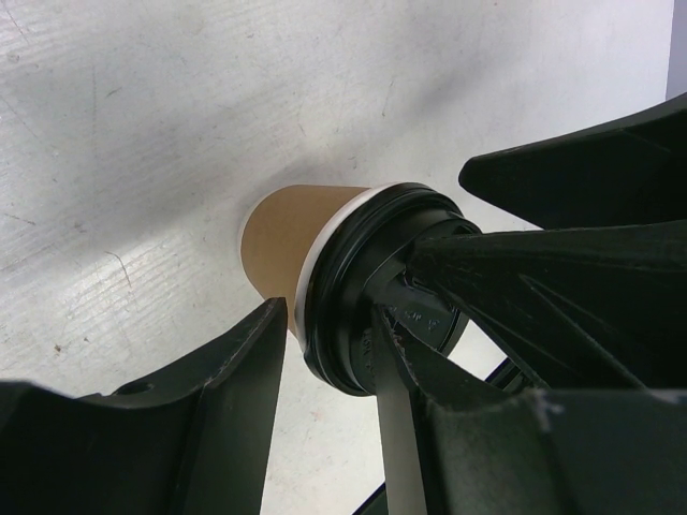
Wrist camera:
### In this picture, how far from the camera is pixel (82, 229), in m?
That's 0.182 m.

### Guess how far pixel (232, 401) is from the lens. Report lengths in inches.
Approximately 3.3 in.

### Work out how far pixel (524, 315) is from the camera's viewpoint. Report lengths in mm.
Estimated at 124 mm.

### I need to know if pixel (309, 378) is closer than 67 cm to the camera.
yes

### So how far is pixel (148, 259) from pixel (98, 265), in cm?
Straight line: 2.2 cm.

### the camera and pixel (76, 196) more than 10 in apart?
no

